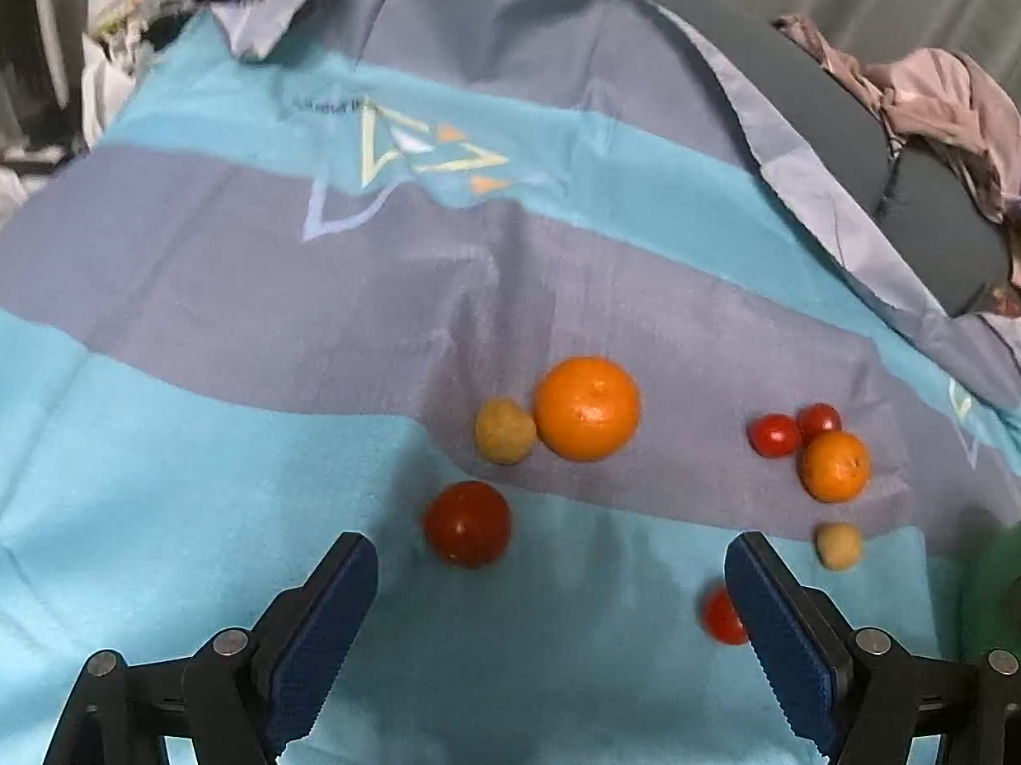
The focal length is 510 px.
[request] If you subtract the horizontal image position of the big orange at column 588, row 408 from that of the smaller orange at column 833, row 466, measured from the left edge, is the result positive?
A: yes B: no
[reply] A
[request] In photo terms, if a rope tied to the smaller orange at column 833, row 466 is pulled rightwards, does the smaller orange at column 833, row 466 move toward the centre or away from the centre?
A: away from the centre B: toward the centre
[reply] A
[request] If someone wrongly assumed the smaller orange at column 833, row 466 and the large red tomato at column 468, row 523 were equally far from the camera, would they overestimate or underestimate how big the smaller orange at column 833, row 466 is compared with the large red tomato at column 468, row 523?
A: underestimate B: overestimate
[reply] A
[request] Cropping away the upper part of the picture bit by bit, which of the large red tomato at column 468, row 523 or the big orange at column 588, row 408 is the last to remain?
A: the big orange B: the large red tomato
[reply] B
